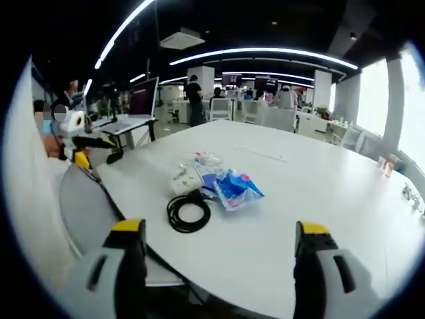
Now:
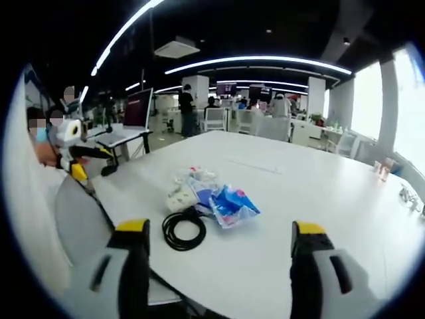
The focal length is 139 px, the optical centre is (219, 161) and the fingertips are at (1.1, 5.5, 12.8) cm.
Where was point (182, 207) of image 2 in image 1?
[187, 190]
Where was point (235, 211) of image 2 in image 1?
[239, 194]
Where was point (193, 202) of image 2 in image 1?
[198, 185]
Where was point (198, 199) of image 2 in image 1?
[203, 182]
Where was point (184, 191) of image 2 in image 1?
[189, 174]
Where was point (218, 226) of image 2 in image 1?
[223, 208]
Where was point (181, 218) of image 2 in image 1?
[186, 202]
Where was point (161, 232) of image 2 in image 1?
[165, 214]
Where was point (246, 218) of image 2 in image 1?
[250, 201]
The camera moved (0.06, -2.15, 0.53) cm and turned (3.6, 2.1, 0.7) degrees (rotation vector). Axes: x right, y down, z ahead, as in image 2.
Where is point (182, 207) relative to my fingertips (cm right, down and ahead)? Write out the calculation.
Same point in image 1: (187, 190)
Lens distortion: small
Corrected for the turn = (187, 190) rotated by (-3.6, -2.1, -0.7) degrees = (181, 200)
Parallax in y = 200 - 207 = -7 px, too small to triangulate
Depth ~ 34.4 cm
Right of the camera ~ -9.7 cm
Down from the camera ~ 12.2 cm
Offset = (right, down, depth) - fingertips = (-9.7, 12.2, 34.4) - (1.1, 5.5, 12.8) = (-10.8, 6.7, 21.6) cm
Between the fingers? no
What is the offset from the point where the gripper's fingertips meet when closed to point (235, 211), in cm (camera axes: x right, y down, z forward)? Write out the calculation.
Same point in image 1: (239, 194)
Lens distortion: small
Corrected for the turn = (239, 194) rotated by (-3.6, -2.1, -0.7) degrees = (235, 203)
Parallax in y = 203 - 211 = -8 px, too small to triangulate
Depth ~ 32.9 cm
Right of the camera ~ 4.1 cm
Down from the camera ~ 12.5 cm
Offset = (right, down, depth) - fingertips = (4.1, 12.5, 32.9) - (1.1, 5.5, 12.8) = (3.0, 7.0, 20.1) cm
Between the fingers? no
